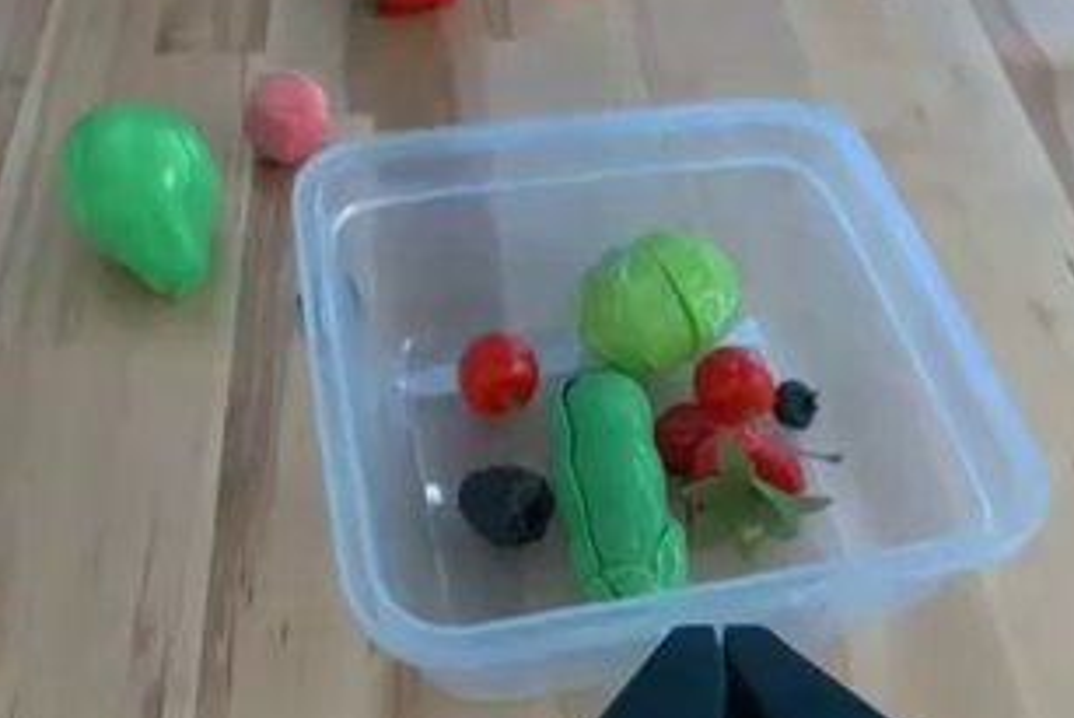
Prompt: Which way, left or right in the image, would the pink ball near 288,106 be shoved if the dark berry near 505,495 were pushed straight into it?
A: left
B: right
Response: A: left

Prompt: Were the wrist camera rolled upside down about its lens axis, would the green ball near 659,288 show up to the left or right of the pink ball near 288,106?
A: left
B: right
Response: A: left

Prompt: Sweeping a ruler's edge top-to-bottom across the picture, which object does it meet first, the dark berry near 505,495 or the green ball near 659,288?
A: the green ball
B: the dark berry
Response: A: the green ball

